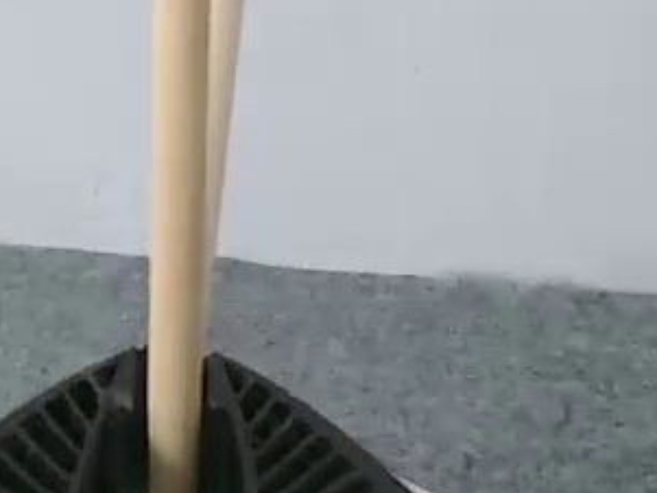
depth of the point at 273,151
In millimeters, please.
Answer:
529 mm.
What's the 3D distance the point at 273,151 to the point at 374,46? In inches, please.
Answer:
3.8 in.
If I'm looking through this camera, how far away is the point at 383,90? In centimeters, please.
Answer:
47.4 cm.
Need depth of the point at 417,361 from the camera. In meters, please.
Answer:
0.479 m.
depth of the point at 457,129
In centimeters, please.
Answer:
47.6 cm.
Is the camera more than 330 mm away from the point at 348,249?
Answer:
Yes.
